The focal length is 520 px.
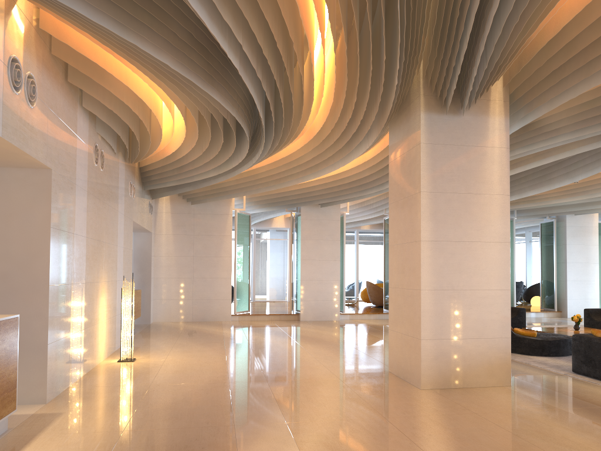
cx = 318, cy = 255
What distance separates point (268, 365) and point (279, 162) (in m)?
5.04

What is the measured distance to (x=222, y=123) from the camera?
8153 mm

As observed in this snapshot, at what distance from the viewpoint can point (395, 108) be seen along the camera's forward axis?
23.2 feet

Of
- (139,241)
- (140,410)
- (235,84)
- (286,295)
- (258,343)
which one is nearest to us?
(140,410)

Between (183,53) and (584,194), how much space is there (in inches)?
472

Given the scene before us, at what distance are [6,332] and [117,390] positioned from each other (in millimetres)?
2076

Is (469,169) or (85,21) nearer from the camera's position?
(85,21)

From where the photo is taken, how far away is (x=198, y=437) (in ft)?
15.1

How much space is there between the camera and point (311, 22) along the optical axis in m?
5.93

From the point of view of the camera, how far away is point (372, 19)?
23.9ft

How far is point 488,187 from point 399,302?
197 centimetres

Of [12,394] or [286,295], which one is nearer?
[12,394]

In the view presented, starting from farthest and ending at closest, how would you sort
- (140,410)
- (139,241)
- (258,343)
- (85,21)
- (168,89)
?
(139,241), (258,343), (168,89), (140,410), (85,21)

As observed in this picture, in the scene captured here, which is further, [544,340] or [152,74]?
[544,340]

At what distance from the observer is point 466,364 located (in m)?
6.67

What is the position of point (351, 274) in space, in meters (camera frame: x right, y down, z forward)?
(1.55, 0.88, 24.23)

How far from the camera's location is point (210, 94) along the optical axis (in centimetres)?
599

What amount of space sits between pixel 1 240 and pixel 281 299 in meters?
18.1

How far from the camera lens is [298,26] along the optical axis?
5.84 metres

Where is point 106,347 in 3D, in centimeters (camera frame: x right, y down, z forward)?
(-361, 156, 886)

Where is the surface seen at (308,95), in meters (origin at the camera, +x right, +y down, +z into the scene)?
(-0.16, -2.56, 8.33)

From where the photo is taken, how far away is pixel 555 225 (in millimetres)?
18078

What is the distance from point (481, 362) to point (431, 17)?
419 cm
